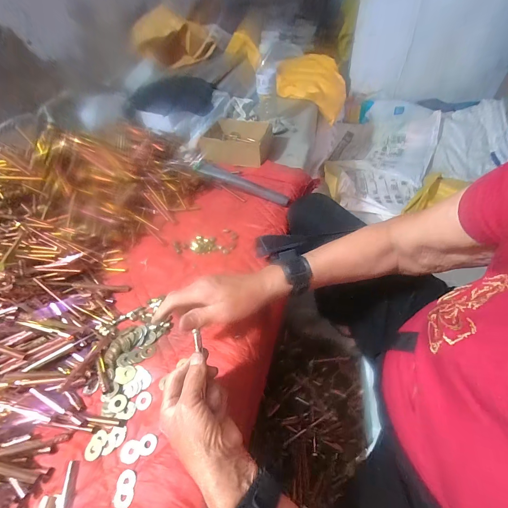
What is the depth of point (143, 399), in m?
0.361
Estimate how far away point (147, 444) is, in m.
0.330
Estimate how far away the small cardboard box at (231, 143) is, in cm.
78.5
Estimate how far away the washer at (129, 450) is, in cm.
32.7
